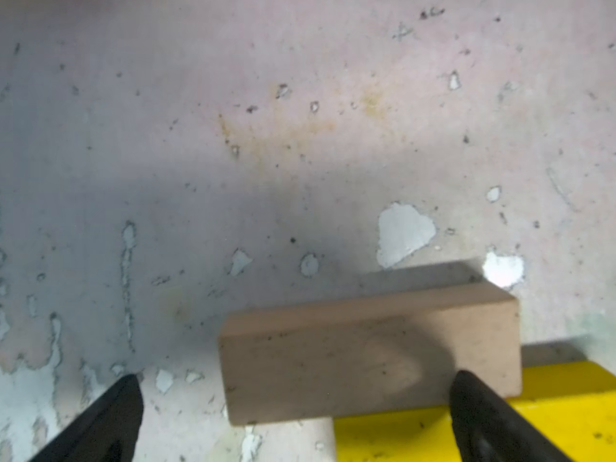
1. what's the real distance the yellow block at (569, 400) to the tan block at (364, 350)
Taking depth into account, the yellow block at (569, 400) and the tan block at (364, 350) are 6.4 cm apart.
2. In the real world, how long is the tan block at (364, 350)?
From one end to the other, the tan block at (364, 350) is roughly 8.9 cm.
